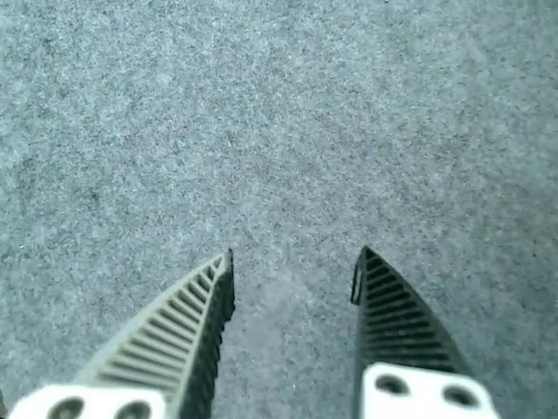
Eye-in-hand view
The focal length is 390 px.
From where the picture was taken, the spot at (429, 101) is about 21.2 cm away.
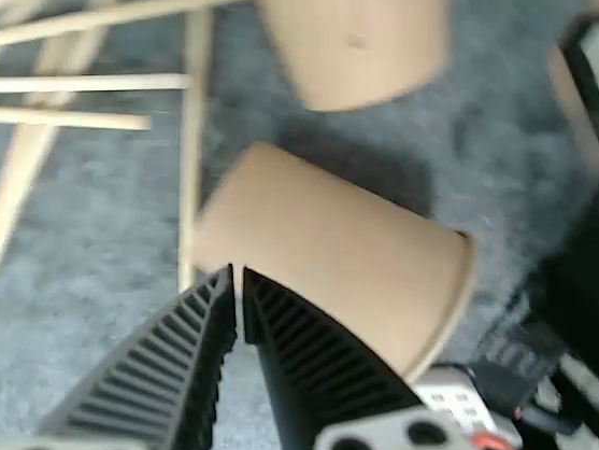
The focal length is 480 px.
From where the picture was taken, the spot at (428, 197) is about 20.9 cm away.
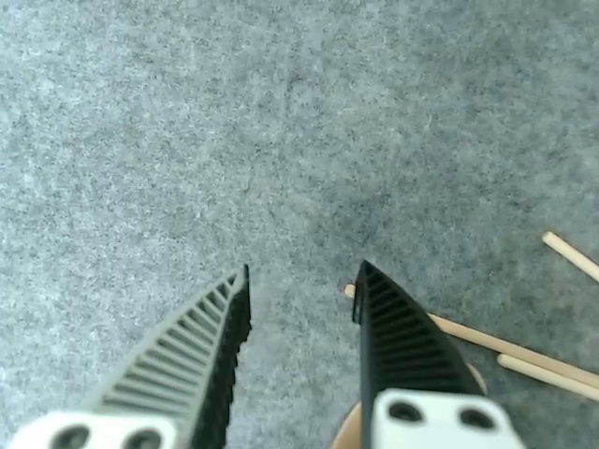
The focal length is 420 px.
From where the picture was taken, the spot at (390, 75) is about 19.9 cm away.
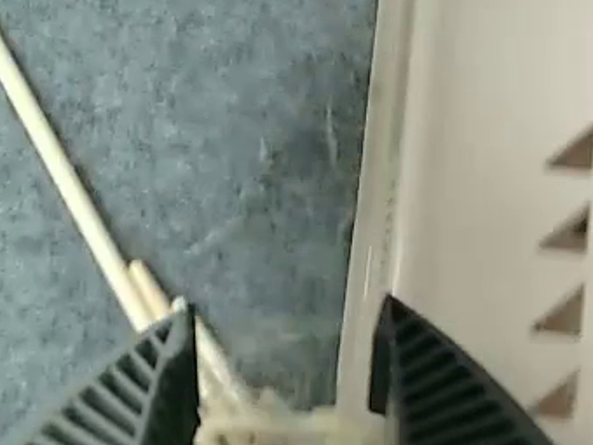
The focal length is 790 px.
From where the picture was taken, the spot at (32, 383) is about 21.1 cm away.
